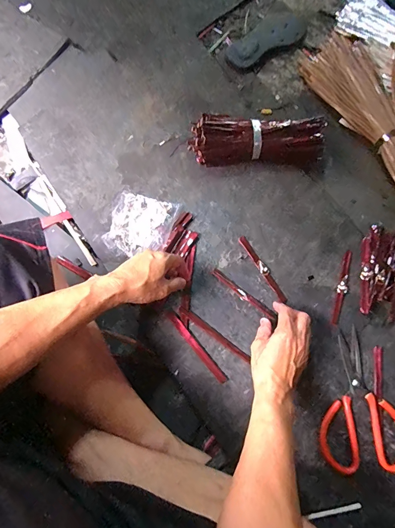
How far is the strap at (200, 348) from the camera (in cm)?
56.5
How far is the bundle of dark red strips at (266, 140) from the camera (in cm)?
66.0
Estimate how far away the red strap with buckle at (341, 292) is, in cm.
59.6
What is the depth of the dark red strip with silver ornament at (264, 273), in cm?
60.2
